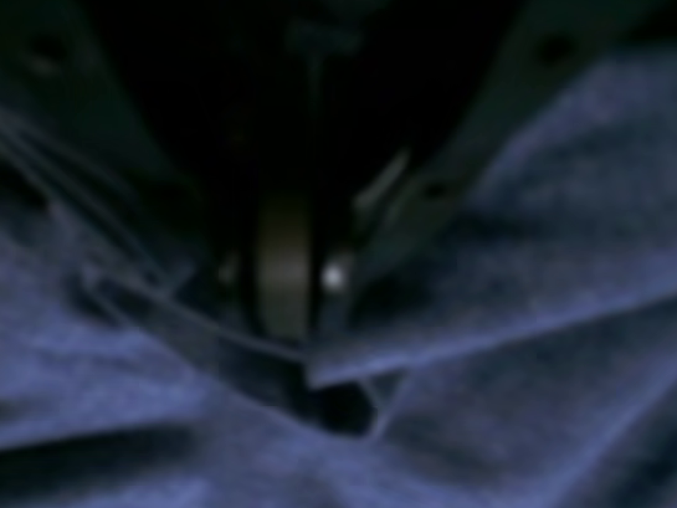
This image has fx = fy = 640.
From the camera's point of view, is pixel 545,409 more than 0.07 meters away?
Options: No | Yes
Yes

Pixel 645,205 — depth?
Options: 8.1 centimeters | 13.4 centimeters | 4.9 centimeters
13.4 centimeters

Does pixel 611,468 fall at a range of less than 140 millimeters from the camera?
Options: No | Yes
No

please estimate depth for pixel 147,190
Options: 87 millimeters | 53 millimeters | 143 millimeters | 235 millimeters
87 millimeters

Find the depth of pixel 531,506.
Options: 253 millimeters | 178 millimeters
178 millimeters

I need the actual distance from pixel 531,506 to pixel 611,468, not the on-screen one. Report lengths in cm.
2.2 centimeters

